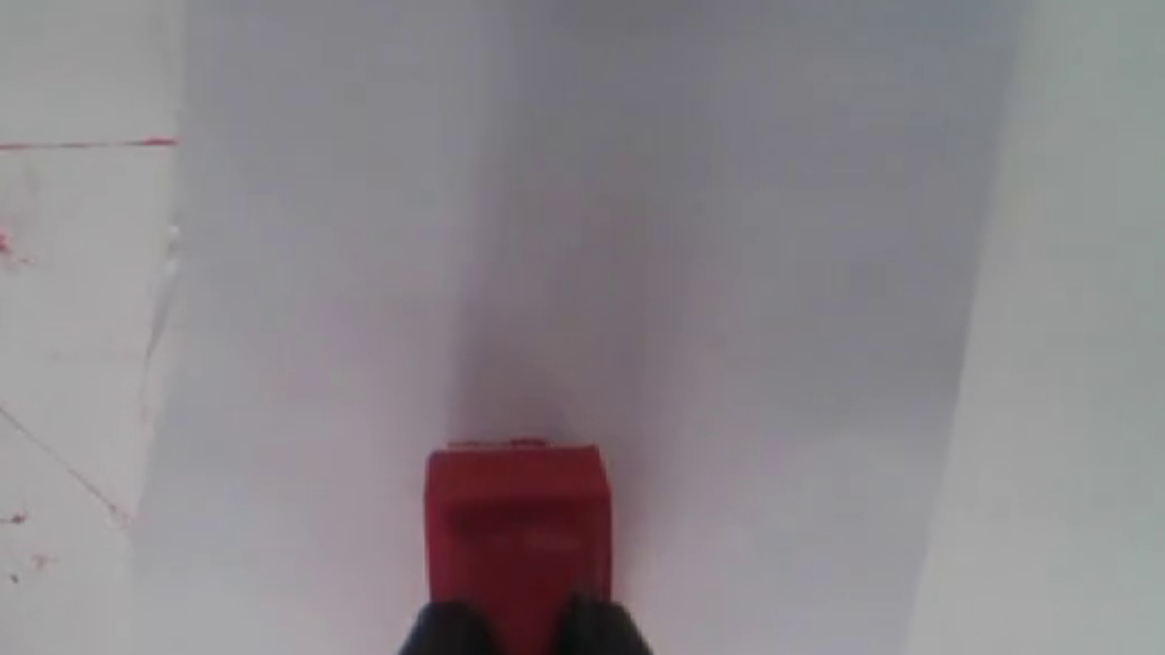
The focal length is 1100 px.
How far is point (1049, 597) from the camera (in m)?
0.162
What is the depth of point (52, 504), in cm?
16.3
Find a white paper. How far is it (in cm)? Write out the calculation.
Pixel: (627, 182)
Endpoints: (172, 394), (952, 401)
Size in the image = sqrt((952 - 172)^2 + (401 - 394)^2) = 780 px
Real size: about 10.9 cm
Depth = focal length * real size / size in the image = 1100 * 10.9 / 780 = 15.4 cm
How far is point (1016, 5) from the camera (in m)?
0.136
